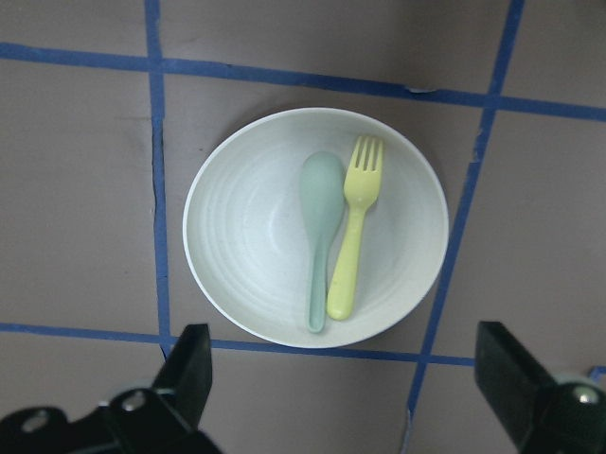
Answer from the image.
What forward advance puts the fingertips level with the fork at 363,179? Approximately 17.3 centimetres
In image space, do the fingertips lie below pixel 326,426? No
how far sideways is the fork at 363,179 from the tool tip Right: 2.3 centimetres
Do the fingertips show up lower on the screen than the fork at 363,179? Yes
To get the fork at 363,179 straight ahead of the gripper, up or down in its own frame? Up
